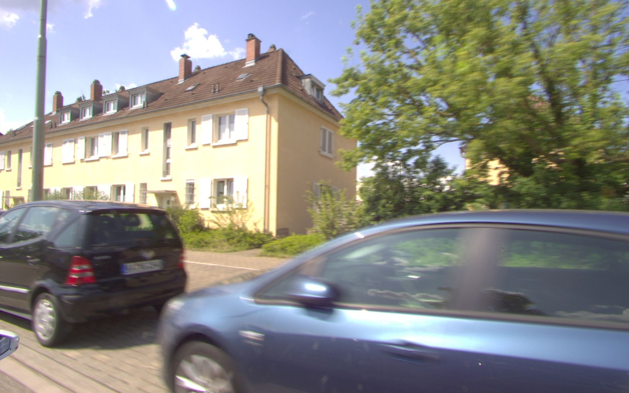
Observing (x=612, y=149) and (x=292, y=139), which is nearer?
(x=612, y=149)

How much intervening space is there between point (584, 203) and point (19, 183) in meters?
33.0

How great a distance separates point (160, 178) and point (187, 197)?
2.16 meters

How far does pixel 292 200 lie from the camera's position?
1498cm

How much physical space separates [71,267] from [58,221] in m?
0.61

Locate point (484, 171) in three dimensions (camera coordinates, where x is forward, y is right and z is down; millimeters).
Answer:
(10327, 5220, -733)

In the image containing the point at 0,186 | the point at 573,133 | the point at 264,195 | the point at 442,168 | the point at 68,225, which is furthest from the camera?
the point at 0,186

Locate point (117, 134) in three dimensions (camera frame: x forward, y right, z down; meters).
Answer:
(19.67, -11.33, -3.42)

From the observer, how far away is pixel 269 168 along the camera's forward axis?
14147 millimetres

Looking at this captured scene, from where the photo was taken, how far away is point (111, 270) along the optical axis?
5.02 m

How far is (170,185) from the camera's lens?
55.9ft

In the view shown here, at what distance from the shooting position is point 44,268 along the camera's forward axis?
12.0ft

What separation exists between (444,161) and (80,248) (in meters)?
9.68

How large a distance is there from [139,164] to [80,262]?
53.6 feet

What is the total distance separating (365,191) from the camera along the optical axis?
1170 cm

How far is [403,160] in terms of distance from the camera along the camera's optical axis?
12.2 metres

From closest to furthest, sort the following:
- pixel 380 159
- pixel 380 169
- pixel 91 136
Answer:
pixel 380 169 → pixel 380 159 → pixel 91 136

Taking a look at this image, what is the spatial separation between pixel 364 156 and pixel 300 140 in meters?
5.66

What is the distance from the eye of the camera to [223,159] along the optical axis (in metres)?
15.4

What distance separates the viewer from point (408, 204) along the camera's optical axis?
34.7 ft

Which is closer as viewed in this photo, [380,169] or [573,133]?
[573,133]

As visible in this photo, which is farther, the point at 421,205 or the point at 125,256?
the point at 421,205

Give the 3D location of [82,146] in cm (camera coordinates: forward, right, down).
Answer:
(2096, -1424, -295)
